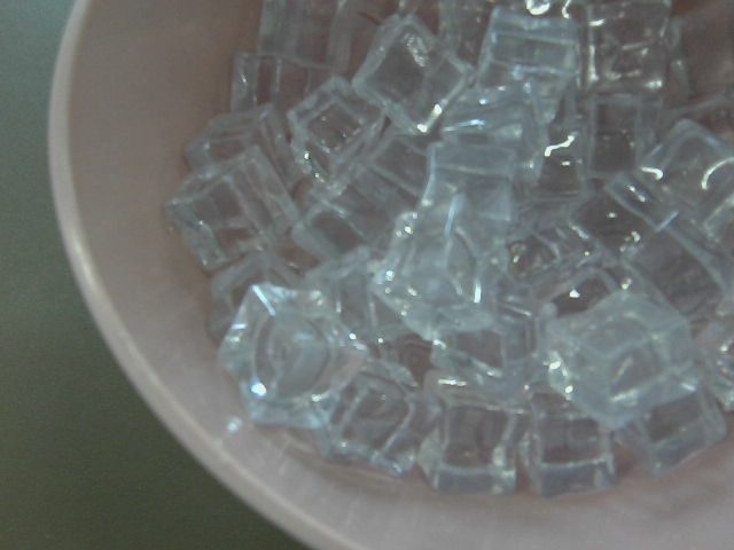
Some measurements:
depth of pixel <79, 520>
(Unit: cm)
16.9
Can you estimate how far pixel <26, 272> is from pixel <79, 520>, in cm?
9.1
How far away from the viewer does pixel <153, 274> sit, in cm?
14.4
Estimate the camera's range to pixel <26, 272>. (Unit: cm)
19.7
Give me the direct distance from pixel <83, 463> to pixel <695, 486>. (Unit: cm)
18.0
